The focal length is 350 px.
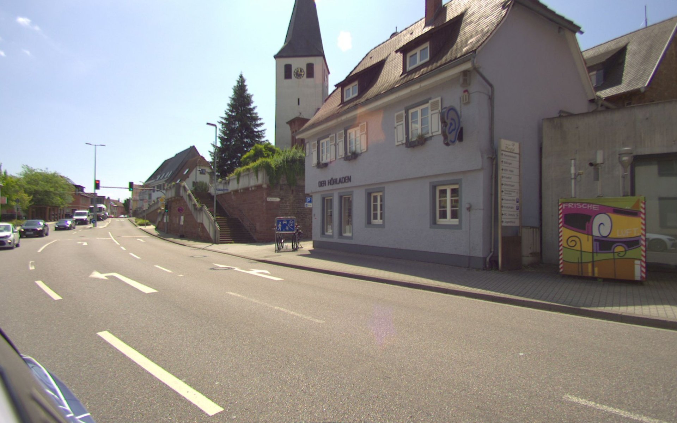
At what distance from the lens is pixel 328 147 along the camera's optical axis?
16980mm

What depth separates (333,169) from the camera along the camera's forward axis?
1600cm

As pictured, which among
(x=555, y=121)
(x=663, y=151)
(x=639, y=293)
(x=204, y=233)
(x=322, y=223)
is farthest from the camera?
(x=204, y=233)

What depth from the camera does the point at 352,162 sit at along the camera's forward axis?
1472 cm

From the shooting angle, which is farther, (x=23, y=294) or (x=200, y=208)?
(x=200, y=208)

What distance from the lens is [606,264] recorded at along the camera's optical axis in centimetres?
797

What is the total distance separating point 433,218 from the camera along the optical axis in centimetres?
1119

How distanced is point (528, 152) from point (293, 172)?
678 inches

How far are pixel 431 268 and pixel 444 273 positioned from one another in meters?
0.81

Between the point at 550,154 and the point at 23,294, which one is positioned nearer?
the point at 23,294

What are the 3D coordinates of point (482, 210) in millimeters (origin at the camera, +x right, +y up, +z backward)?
(4130, 6, -9704)

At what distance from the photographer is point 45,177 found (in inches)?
2716

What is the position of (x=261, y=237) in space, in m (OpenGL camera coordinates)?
(-5.08, -1.85, -25.00)

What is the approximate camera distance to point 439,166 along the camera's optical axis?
10836 mm

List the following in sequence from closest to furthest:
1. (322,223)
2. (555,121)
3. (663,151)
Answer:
1. (663,151)
2. (555,121)
3. (322,223)

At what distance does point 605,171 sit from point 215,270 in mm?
12080

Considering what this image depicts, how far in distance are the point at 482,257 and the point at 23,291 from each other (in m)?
11.0

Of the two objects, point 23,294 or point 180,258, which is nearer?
point 23,294

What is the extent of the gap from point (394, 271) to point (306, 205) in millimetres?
16265

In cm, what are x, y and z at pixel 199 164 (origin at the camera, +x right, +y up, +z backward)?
(-2786, 940, -7332)

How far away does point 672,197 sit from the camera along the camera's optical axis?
9.35 m

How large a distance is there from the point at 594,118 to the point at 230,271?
11840 millimetres

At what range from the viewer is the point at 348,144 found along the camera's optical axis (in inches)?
596
